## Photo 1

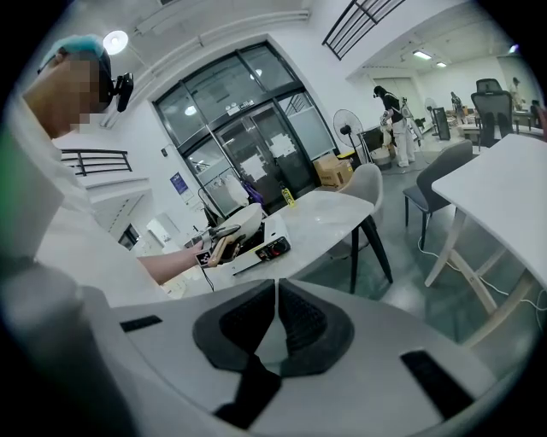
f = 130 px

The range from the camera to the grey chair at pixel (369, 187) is 0.69 meters.
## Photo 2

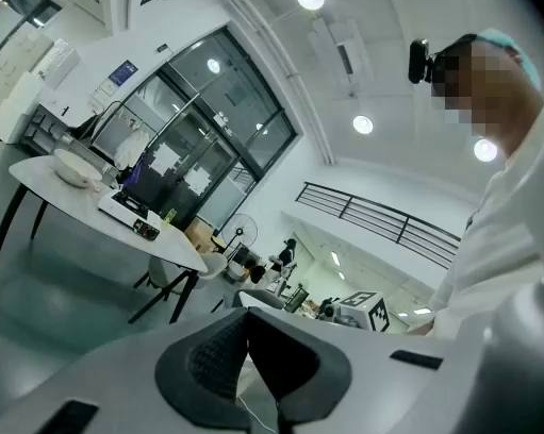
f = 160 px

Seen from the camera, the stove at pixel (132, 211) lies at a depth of 0.61 meters.
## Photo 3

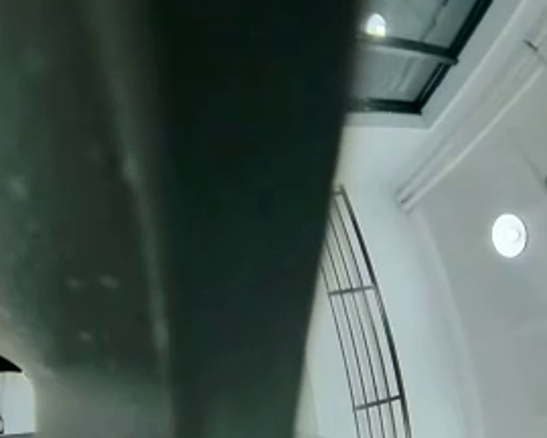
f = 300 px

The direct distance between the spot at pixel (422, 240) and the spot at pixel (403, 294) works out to 1.06 meters.
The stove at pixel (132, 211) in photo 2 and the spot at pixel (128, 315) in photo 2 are 0.89 meters apart.
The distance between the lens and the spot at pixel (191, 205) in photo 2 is 3.41 meters.
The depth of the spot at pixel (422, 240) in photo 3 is 5.00 meters.
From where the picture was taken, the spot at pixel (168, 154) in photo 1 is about 2.27 meters away.
